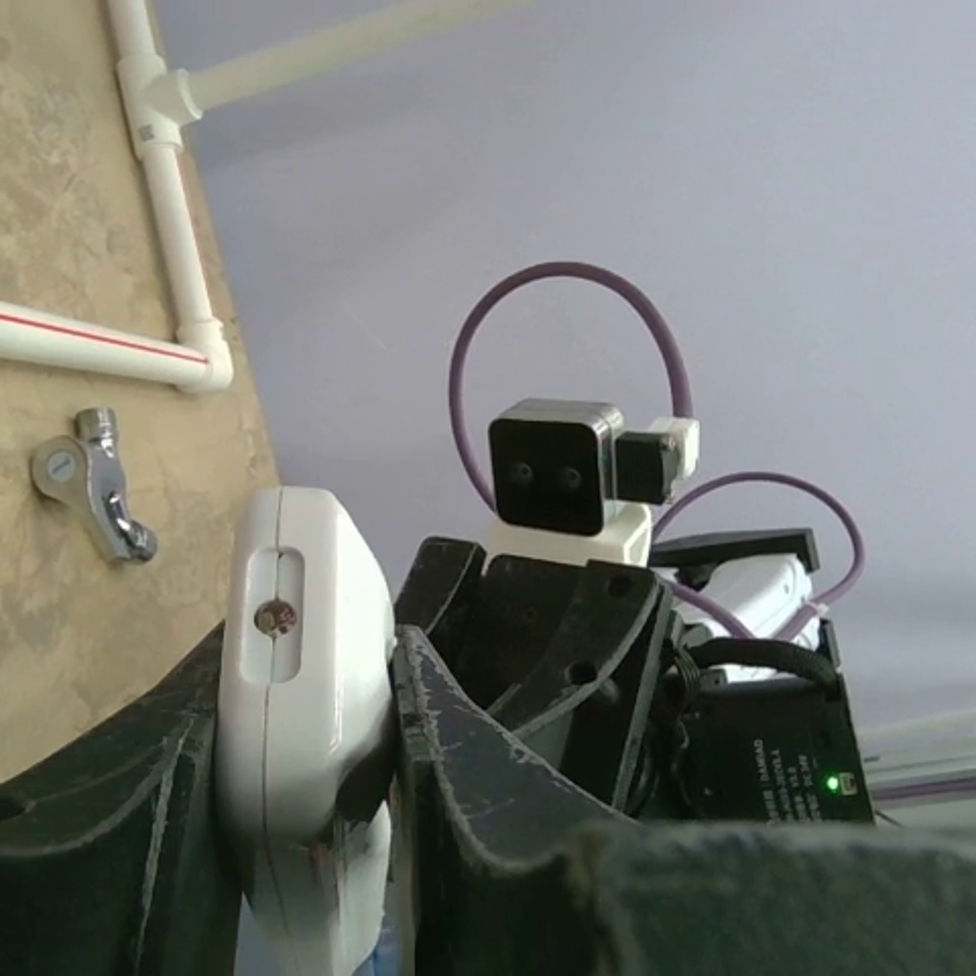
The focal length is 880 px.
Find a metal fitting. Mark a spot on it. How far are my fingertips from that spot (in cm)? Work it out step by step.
Where the fingertips would meet: at (324, 639), depth ~ 14.8 cm
Metal fitting: at (96, 484), depth ~ 40.8 cm
Forward = object depth - fingertip depth = 40.8 - 14.8 = 26.0 cm
Right of the fingertips ~ -12.1 cm
Down from the fingertips ~ -2.9 cm
Distance = sqrt(forward**2 + right**2 + down**2) = sqrt(26.0**2 + (-12.1)**2 + (-2.9)**2) = 28.8 cm
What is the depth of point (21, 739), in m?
0.360
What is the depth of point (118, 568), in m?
0.465
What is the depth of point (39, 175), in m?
0.475
